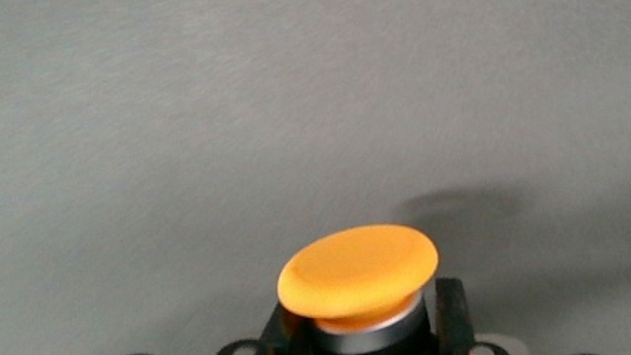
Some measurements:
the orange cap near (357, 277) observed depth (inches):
5.2
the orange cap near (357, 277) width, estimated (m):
0.038
